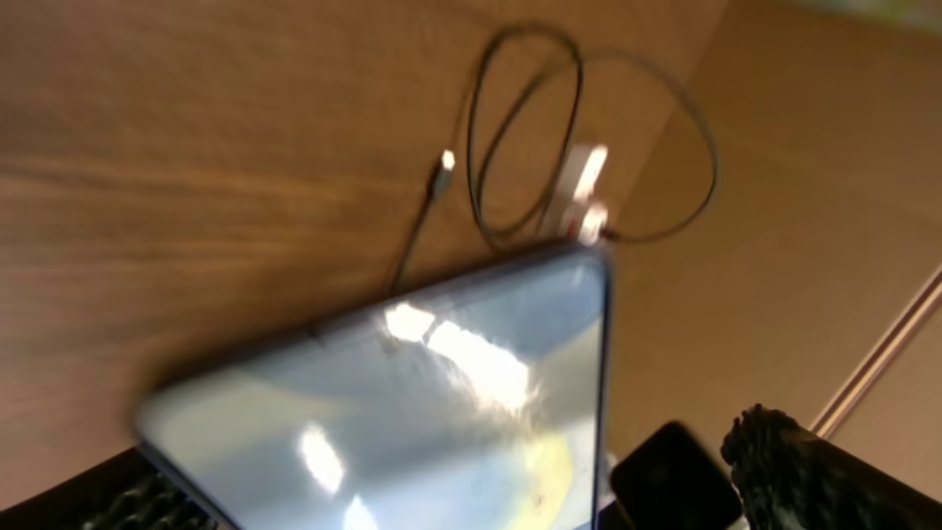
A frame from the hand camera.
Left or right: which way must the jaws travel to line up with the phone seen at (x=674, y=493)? right
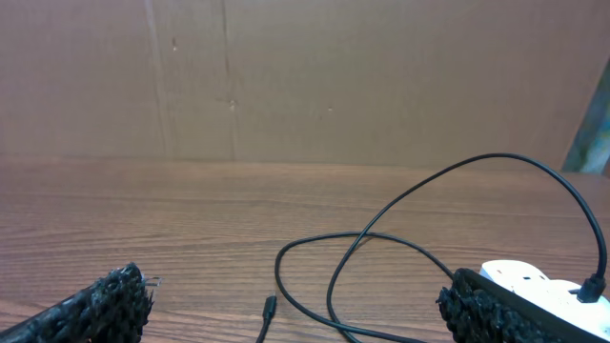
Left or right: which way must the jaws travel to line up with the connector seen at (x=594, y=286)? right
